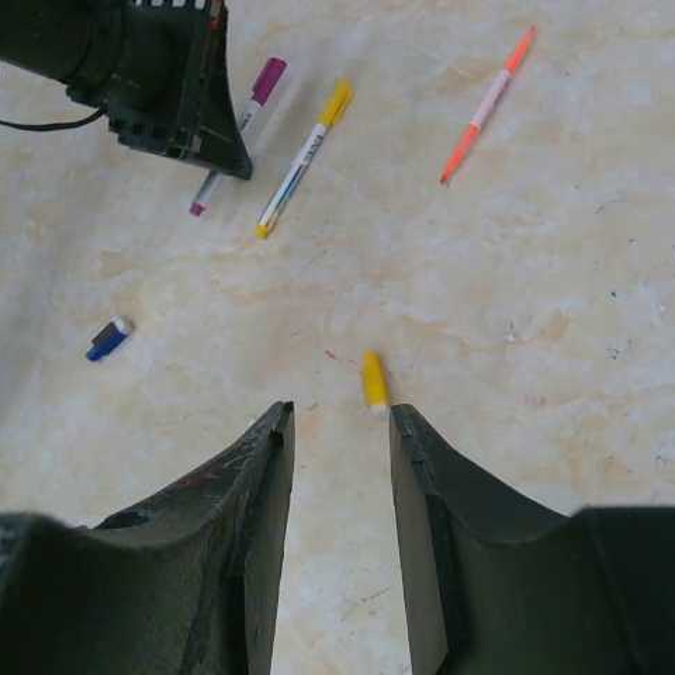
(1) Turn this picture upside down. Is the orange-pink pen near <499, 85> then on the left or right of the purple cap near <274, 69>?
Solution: left
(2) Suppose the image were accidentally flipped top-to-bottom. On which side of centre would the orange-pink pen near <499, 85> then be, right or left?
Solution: right
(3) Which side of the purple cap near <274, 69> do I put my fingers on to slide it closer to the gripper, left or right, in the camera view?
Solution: left
